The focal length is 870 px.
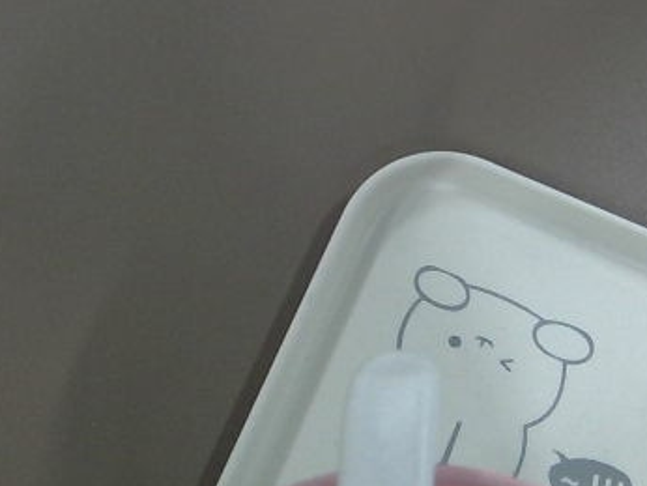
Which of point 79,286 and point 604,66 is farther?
point 604,66

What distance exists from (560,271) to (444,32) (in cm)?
9.3

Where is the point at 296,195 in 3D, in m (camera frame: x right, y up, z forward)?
(-0.009, 0.016, 0.288)

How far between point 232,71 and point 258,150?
0.100 ft

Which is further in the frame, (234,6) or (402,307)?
(234,6)

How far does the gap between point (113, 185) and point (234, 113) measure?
0.156 ft

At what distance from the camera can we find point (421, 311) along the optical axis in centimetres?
27.7

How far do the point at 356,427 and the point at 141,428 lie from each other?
0.13 meters

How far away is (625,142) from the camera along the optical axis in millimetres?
297

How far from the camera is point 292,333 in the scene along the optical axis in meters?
0.27

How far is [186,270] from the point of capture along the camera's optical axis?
28.1cm

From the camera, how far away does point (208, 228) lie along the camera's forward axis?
0.28m

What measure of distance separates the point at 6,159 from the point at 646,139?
0.22 m

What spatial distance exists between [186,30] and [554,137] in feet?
0.44

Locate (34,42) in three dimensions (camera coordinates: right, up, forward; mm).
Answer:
(-101, 70, 299)

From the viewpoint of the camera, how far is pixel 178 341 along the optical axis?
0.904ft

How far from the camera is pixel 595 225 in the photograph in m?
0.28

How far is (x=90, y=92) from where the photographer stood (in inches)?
11.62

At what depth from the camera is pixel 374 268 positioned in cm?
28.0

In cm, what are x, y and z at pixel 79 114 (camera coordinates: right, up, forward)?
(-8.3, 4.4, 29.3)
